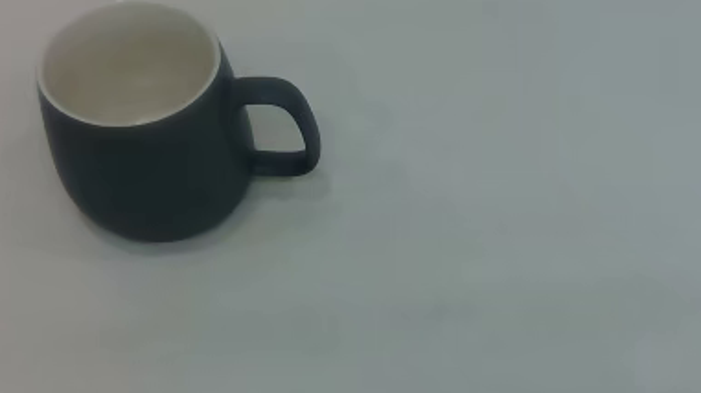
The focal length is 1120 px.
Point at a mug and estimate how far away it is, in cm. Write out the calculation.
Position in the image: (148, 131)
Edge pixels: (106, 6), (226, 215)
Size in pixels = √((226 − 106)² + (215 − 6)²) = 241 px
Real size ≈ 11.5 cm
Distance = focal length × real size ÷ size in pixels = 1120 × 11.5 ÷ 241 = 53.4 cm
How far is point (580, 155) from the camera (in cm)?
61.5
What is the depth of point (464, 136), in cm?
61.7
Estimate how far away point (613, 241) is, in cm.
58.5
